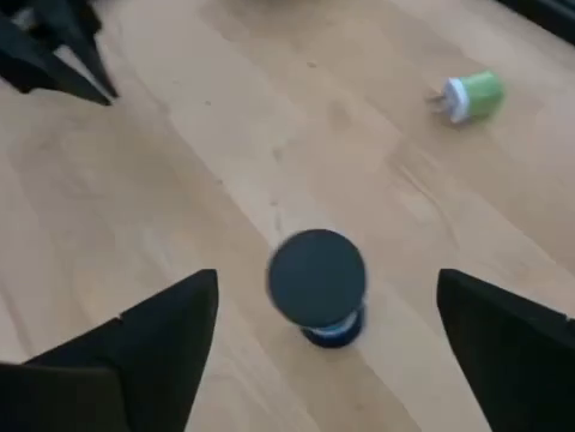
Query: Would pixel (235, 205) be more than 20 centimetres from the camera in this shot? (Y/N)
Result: Y
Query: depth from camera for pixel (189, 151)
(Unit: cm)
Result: 34
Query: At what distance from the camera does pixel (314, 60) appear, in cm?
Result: 36
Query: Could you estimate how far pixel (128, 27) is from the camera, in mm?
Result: 415
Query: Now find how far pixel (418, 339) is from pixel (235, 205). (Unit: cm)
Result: 16
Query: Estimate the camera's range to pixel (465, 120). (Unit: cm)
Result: 31
